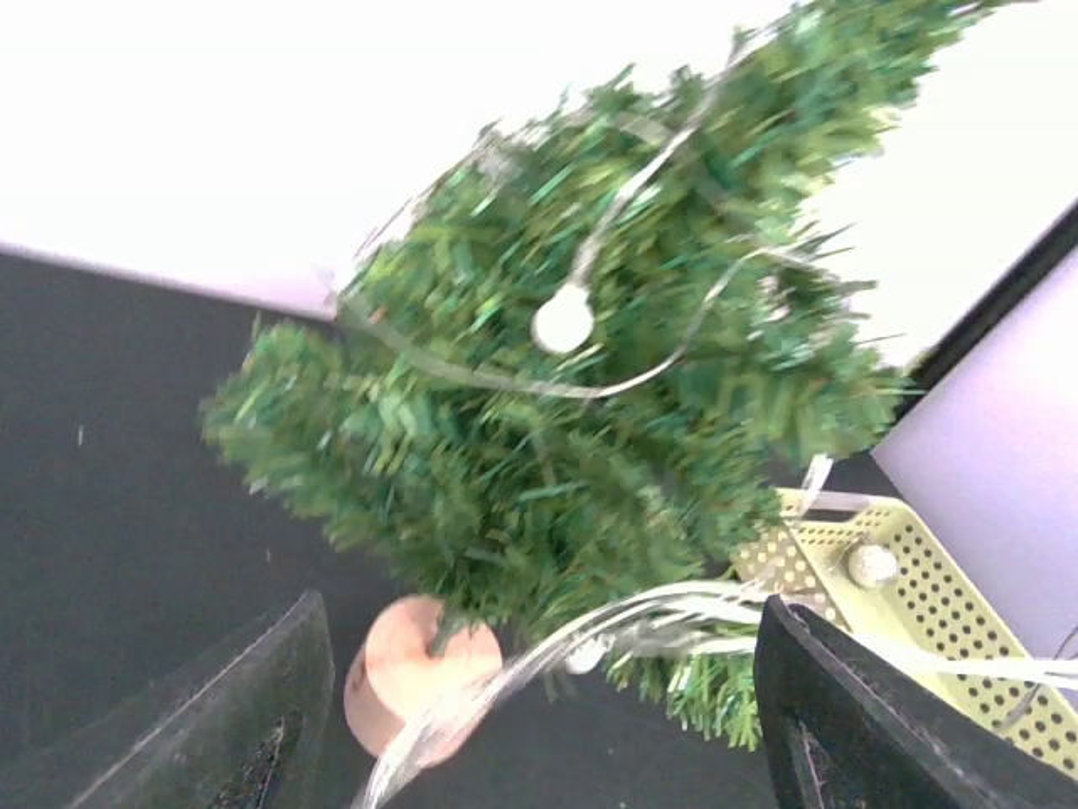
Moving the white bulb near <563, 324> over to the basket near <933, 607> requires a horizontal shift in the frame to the right.
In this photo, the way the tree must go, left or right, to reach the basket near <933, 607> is right.
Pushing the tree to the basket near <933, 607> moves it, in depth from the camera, farther
